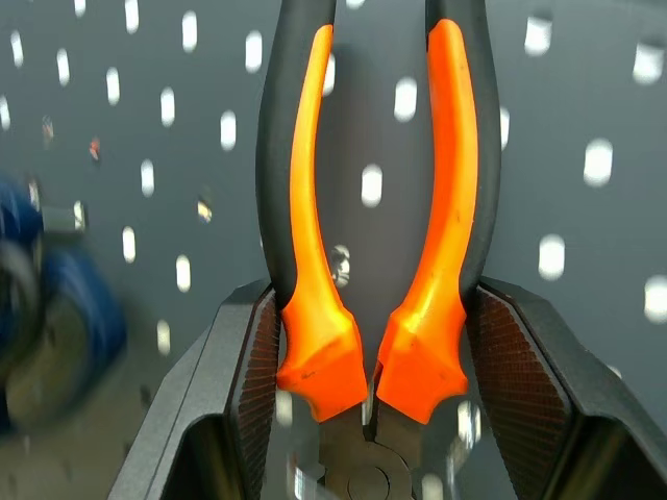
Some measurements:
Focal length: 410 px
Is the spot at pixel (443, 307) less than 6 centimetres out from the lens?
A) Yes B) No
B)
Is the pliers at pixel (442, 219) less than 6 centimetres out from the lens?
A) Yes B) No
B)
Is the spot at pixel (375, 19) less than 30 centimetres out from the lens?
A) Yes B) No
A)
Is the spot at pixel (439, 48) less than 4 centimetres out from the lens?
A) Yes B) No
B)
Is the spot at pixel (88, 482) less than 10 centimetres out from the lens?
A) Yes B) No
B)
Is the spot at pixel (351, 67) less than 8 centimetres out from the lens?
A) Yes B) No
B)
